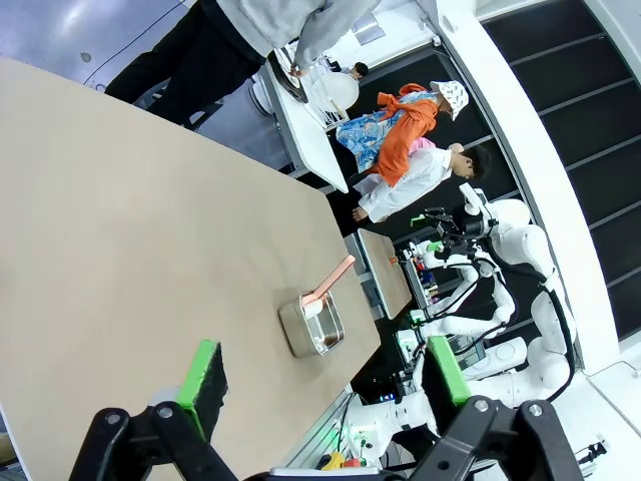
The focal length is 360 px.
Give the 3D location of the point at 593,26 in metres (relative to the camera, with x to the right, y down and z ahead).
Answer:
(3.286, -2.633, 2.872)

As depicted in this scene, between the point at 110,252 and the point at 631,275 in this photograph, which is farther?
the point at 631,275

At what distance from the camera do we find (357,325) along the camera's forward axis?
1.081 m

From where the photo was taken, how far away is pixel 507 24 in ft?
10.784

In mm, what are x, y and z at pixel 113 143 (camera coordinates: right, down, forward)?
(-284, -140, 433)

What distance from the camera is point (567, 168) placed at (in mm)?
3204

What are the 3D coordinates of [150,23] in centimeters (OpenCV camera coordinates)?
(-124.6, -163.8, 212.8)

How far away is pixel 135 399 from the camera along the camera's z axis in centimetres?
32.8

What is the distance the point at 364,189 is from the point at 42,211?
6.617ft

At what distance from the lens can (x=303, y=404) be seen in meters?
0.629

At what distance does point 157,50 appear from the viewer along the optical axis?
1.180 m

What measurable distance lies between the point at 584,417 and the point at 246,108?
4.200 meters

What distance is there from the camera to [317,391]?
69.3 cm

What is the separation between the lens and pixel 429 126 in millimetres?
1962

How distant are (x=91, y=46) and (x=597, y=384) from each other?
16.508 ft

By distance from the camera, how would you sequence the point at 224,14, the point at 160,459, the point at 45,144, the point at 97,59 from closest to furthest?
the point at 160,459
the point at 45,144
the point at 224,14
the point at 97,59

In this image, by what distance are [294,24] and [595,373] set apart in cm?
433.6

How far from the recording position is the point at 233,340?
529 mm

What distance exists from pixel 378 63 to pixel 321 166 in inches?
118.28

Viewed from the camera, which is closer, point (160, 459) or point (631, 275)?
point (160, 459)

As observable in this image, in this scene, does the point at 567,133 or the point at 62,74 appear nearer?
the point at 62,74

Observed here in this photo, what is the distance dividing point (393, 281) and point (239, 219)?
77.60 inches

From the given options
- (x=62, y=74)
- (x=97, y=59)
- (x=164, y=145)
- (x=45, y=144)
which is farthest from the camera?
(x=97, y=59)
